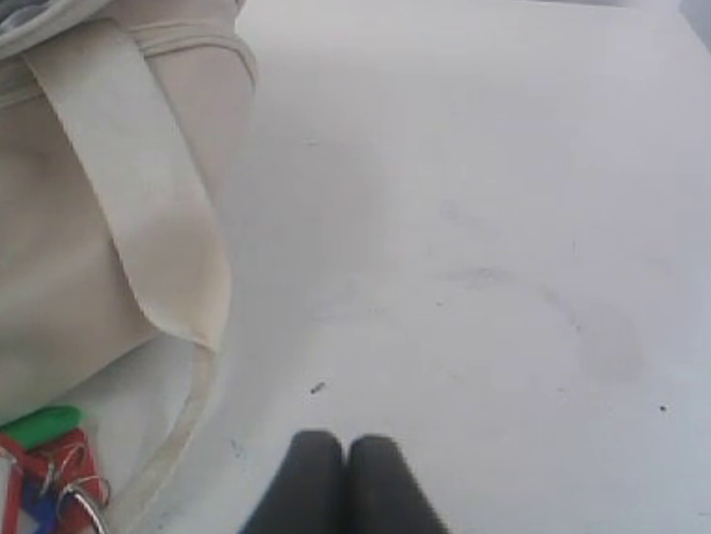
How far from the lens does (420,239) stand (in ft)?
1.435

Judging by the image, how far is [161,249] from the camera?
31.3cm

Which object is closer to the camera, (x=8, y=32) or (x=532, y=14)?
(x=8, y=32)

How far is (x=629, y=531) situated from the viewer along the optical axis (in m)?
0.306

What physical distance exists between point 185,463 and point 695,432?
18.7cm

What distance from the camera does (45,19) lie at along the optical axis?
297mm

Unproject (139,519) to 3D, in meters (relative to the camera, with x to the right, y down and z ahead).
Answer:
(-0.069, 0.081, 0.296)

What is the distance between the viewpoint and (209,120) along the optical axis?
1.095ft

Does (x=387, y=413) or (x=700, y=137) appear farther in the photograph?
(x=700, y=137)

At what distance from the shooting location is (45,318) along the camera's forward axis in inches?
12.03

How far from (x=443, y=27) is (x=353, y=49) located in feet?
0.259

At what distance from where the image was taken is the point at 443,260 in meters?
0.425

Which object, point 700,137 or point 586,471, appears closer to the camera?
point 586,471

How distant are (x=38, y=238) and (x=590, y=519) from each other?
20.7 cm

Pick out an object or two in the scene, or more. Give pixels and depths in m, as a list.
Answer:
- webbing strap [152, 187]: 0.310 m

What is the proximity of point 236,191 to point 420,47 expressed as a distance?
0.223 metres

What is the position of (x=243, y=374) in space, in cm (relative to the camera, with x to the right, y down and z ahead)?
(-4.3, 4.2, 35.5)

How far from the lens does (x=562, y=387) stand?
0.360m
